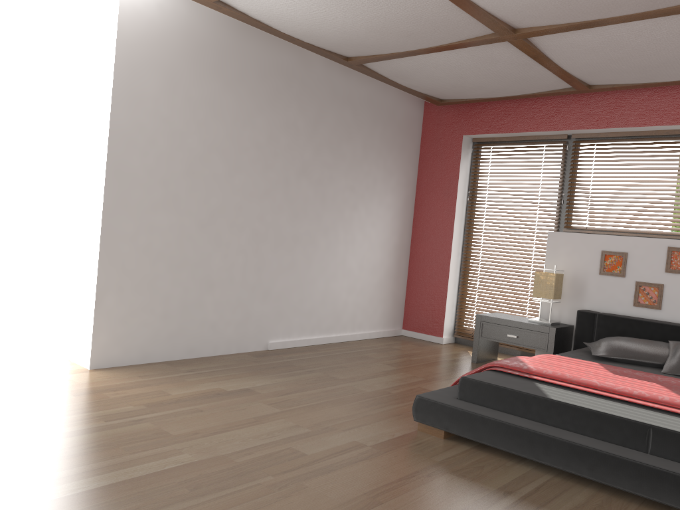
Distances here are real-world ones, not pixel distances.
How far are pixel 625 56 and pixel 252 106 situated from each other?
261 cm

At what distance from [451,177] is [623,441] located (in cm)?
373

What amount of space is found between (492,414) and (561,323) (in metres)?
2.39

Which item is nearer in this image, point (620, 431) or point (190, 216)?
point (620, 431)

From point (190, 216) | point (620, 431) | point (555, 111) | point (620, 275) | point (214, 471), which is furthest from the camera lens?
point (555, 111)

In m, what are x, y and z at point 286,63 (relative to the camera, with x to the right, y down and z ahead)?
(-0.43, -1.53, 4.70)

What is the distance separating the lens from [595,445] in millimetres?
2542

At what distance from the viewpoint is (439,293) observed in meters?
5.98

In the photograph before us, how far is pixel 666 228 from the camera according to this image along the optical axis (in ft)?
15.8

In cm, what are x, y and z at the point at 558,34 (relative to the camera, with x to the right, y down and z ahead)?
(137, -139, 370)

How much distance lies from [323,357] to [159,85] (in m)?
2.37

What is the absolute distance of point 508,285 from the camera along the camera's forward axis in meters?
5.69

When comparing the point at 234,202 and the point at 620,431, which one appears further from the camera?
the point at 234,202

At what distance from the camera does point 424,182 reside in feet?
20.2

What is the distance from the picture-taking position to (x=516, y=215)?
18.6 ft

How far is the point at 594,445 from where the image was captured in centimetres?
255

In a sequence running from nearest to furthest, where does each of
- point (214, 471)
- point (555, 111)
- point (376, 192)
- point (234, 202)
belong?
point (214, 471), point (234, 202), point (555, 111), point (376, 192)

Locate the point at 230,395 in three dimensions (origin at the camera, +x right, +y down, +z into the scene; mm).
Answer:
(-638, 820, 3438)

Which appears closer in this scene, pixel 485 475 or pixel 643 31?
pixel 485 475

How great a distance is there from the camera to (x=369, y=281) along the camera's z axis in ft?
18.9

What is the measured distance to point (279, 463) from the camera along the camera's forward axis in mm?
2506

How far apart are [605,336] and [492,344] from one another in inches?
38.8

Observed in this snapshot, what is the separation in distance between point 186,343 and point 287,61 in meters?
2.34
